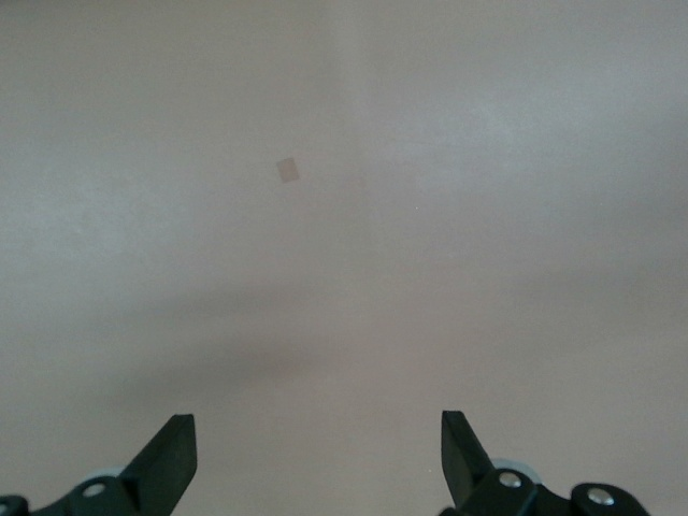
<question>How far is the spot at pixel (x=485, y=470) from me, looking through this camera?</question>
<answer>4.5 inches.</answer>
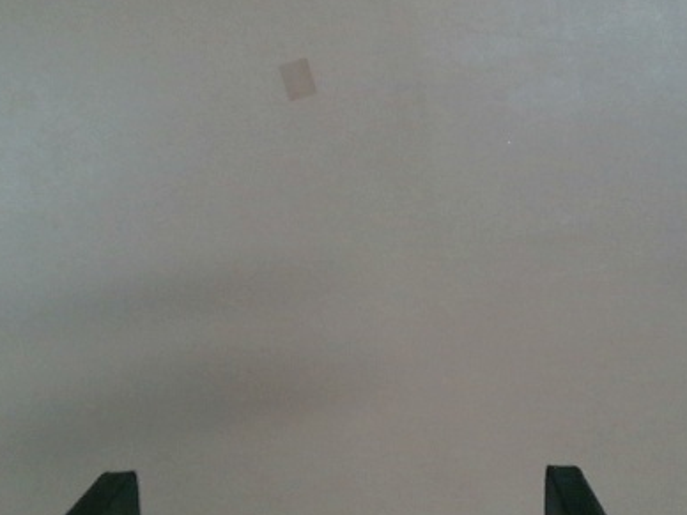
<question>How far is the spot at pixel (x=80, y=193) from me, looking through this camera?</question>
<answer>22.6 inches.</answer>
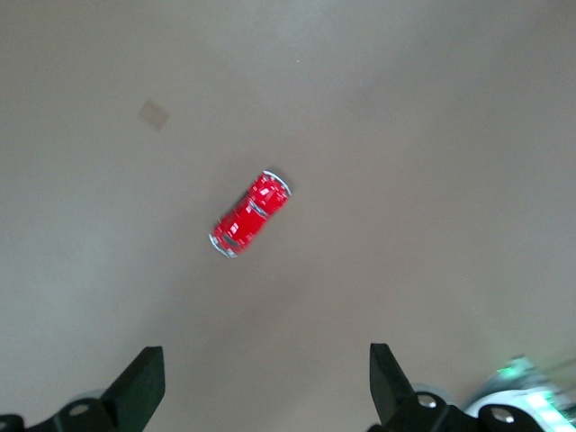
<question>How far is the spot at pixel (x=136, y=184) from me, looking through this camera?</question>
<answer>16.3 inches.</answer>
